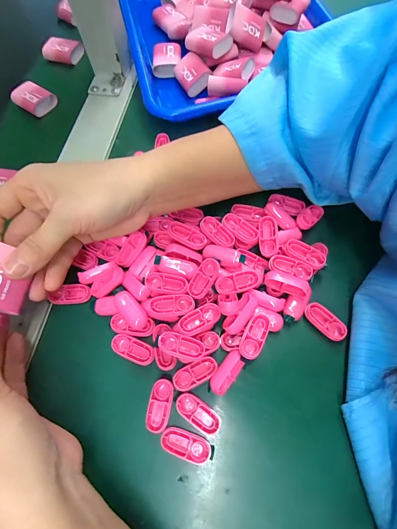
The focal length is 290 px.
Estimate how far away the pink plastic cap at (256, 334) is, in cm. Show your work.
Opposite edges: (263, 314), (246, 359)
True size ≈ 3.6 cm
Size in the image = √((263 - 246)² + (359 - 314)²) = 48 px
Depth = focal length × true size / size in the image = 290 × 3.6 / 48 = 21.8 cm
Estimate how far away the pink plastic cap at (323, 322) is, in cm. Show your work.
Opposite edges: (306, 306), (344, 338)
True size ≈ 3.9 cm
Size in the image = √((344 - 306)² + (338 - 306)²) = 50 px
Depth = focal length × true size / size in the image = 290 × 3.9 / 50 = 22.6 cm
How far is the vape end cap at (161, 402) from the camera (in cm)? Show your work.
Opposite edges: (165, 378), (154, 433)
True size ≈ 4.0 cm
Size in the image = √((165 - 154)² + (433 - 378)²) = 56 px
Depth = focal length × true size / size in the image = 290 × 4.0 / 56 = 20.7 cm
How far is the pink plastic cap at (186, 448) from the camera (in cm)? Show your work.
Opposite edges: (161, 435), (211, 456)
True size ≈ 3.6 cm
Size in the image = √((211 - 161)² + (456 - 435)²) = 54 px
Depth = focal length × true size / size in the image = 290 × 3.6 / 54 = 19.3 cm
